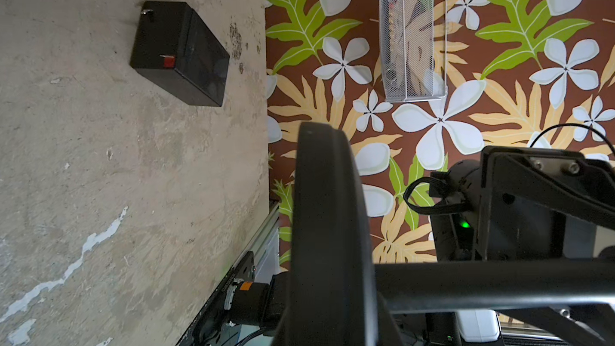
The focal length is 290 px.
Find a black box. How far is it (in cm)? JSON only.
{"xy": [180, 57], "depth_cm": 28.1}
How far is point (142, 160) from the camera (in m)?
0.300
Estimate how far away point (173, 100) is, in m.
0.346
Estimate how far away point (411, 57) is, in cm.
68.8
